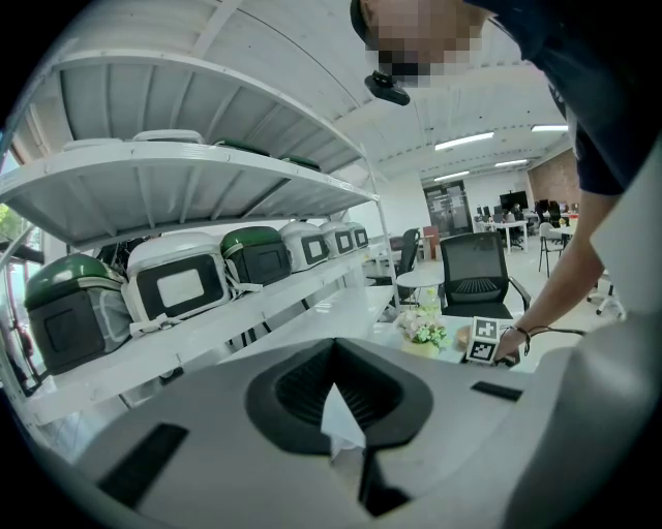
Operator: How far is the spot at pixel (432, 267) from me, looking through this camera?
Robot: It's roughly 10.7 feet from the lens.
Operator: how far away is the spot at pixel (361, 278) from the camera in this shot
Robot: About 5.9 feet from the camera.
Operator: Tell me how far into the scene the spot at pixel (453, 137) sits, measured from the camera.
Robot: About 7.4 feet.
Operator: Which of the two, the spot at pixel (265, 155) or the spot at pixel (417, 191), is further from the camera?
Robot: My answer is the spot at pixel (417, 191).
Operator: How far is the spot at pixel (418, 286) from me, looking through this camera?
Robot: Looks like 3.6 feet.
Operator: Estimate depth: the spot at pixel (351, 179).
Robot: I'd estimate 13.6 feet.
